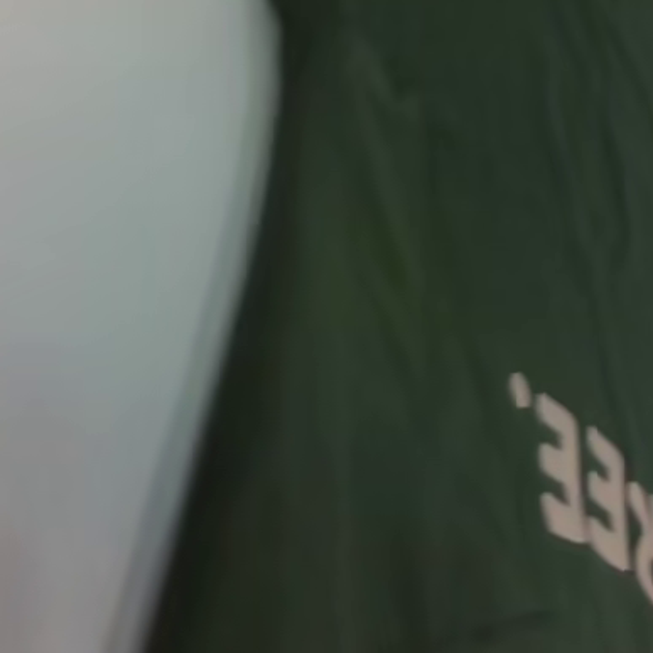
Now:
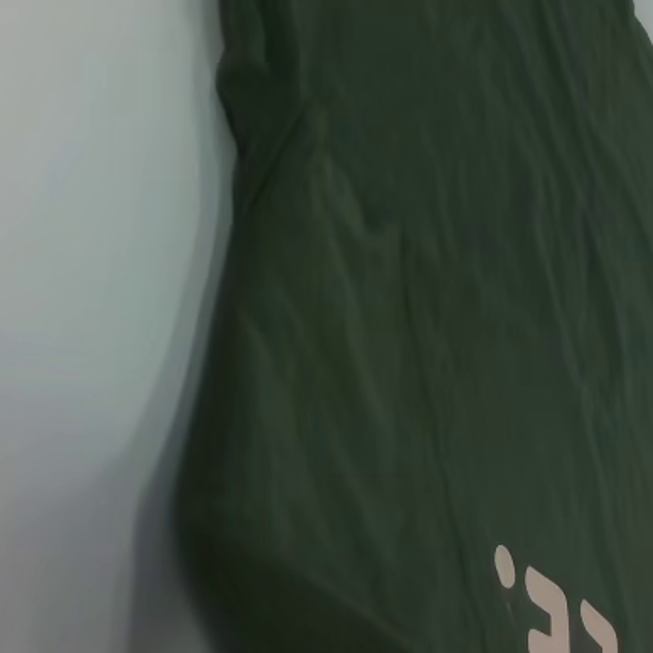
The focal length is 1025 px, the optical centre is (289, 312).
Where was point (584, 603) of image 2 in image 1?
[593, 428]
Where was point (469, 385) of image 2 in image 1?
[488, 237]
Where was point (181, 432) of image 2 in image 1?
[246, 255]
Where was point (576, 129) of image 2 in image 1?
[590, 15]
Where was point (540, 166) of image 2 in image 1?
[555, 48]
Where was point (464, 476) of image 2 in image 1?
[484, 313]
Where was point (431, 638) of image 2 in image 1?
[455, 437]
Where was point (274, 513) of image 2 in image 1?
[323, 320]
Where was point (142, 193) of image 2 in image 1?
[205, 59]
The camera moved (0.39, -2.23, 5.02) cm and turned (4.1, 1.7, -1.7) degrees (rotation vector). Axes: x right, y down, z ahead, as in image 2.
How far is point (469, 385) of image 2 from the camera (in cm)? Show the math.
In image 1: (488, 237)
Lens distortion: small
With the camera's turn undone = (488, 237) rotated by (-4.1, -1.7, 1.7) degrees = (457, 316)
Shift in y = 316 - 385 = -69 px
Pixels from centre = 316 - 312 = 4 px
Depth = (focal length * move down - pixels from centre * move ahead) / shift = (1025 * (-2.23) - 4 * 5.02) / (-69) = (-2285.75 - 20.08) / (-69) = -2305.83 / (-69) = 33.4 cm
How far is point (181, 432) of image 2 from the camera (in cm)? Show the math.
In image 1: (246, 255)
Lens distortion: small
With the camera's turn undone = (246, 255) rotated by (-4.1, -1.7, 1.7) degrees = (216, 327)
Shift in y = 327 - 432 = -105 px
Pixels from centre = 327 - 312 = 15 px
Depth = (focal length * move down - pixels from centre * move ahead) / shift = (1025 * (-2.23) - 15 * 5.02) / (-105) = (-2285.75 - 75.3) / (-105) = -2361.05 / (-105) = 22.5 cm
